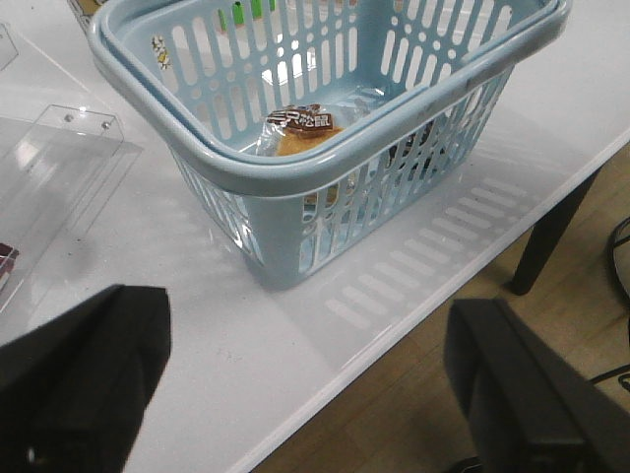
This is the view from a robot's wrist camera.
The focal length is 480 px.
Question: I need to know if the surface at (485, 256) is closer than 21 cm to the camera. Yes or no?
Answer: no

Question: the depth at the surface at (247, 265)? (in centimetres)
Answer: 43.1 cm

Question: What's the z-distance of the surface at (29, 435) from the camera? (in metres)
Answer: 0.069 m

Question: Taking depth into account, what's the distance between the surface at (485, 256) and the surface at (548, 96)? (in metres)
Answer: 0.249 m

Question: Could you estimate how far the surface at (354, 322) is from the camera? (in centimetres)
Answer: 39.8 cm

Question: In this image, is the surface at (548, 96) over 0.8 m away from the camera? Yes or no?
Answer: no

